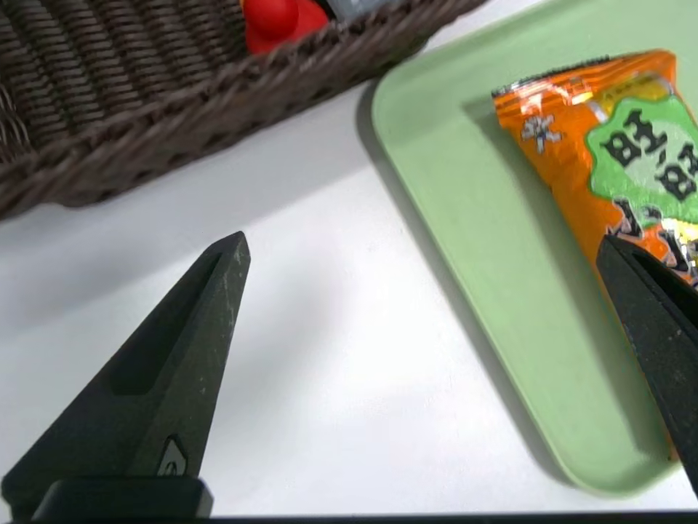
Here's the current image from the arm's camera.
The camera sees the spot at pixel [153, 399] at a depth of eight centimetres.
The spot at pixel [283, 225] sits twenty-seven centimetres from the camera.
Along the camera's viewing axis, the spot at pixel [445, 495] is twenty-four centimetres out.
The spot at pixel [390, 323] appears at a camera distance of twenty-six centimetres.
The spot at pixel [283, 225] lies at a distance from the spot at pixel [359, 333] of about seven centimetres.
The distance between the lens and the spot at pixel [359, 333] is twenty-six centimetres.
